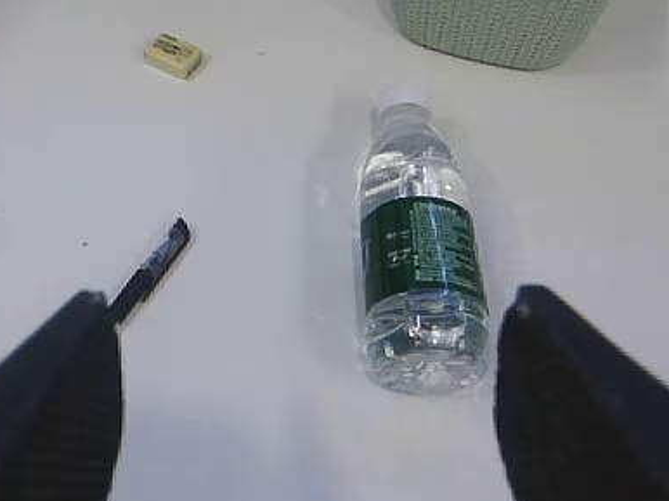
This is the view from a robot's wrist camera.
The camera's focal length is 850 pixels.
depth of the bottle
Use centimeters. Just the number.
39.2
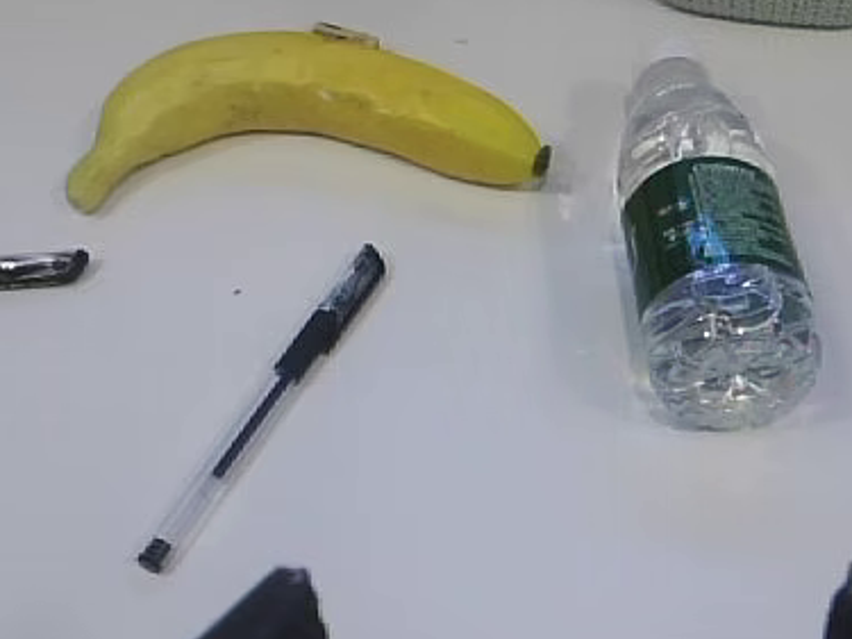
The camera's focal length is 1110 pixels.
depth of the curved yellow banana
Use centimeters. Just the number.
46.8
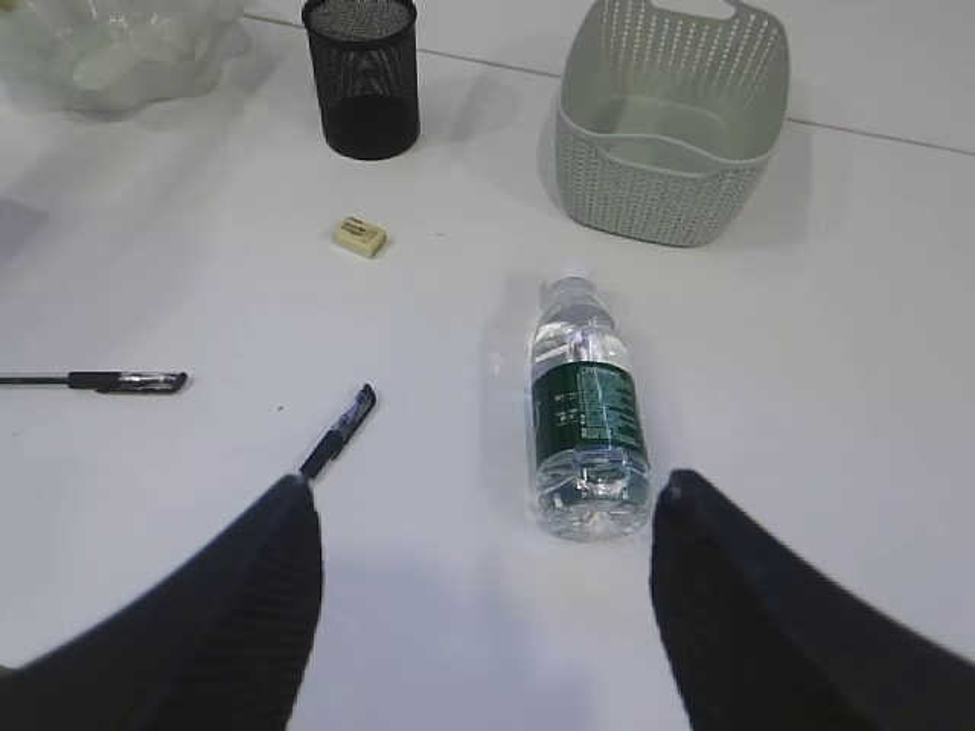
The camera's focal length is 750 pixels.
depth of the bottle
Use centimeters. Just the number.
38.1
